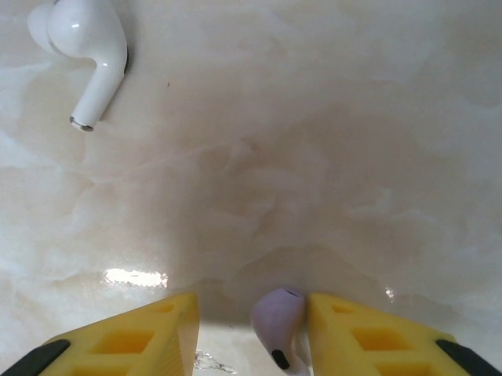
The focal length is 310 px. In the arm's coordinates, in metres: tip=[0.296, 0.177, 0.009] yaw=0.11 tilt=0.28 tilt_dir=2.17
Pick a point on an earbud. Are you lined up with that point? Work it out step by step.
Earbud: at (70, 27)
Where the gripper would land: (253, 307)
Offset right in the image ≈ -0.040 m
Offset up in the image ≈ 0.076 m
Image right, in the arm's axes = (cos(yaw), sin(yaw)) = (cos(0.11), sin(0.11)) = (0.994, 0.110)
Image up, in the arm's axes = (-sin(yaw), cos(yaw)) = (-0.110, 0.994)
Move = offset right * image right + offset up * image up = -0.040 * (0.994, 0.110) + 0.076 * (-0.110, 0.994) = (-0.048, 0.071) m
New position = tip + move = (0.296, 0.177) + (-0.048, 0.071) = (0.248, 0.248) m
Length of the move = sqrt((-0.048)^2 + 0.071^2) = 0.086 m
Lined up (within 0.02 m)? 0.086 >= 0.02, so no
